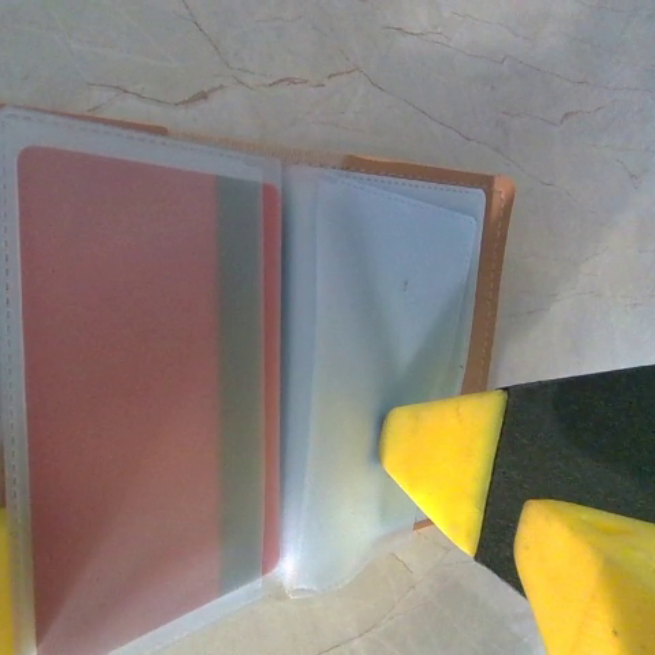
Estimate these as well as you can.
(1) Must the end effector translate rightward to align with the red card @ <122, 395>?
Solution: No
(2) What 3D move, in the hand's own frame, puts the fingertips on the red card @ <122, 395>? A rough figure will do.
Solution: The gripper should go 3 cm left, 2 cm up and 1 cm forward.
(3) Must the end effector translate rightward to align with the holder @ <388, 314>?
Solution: Yes
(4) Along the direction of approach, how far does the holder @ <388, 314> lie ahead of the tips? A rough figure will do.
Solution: 6 cm or so.
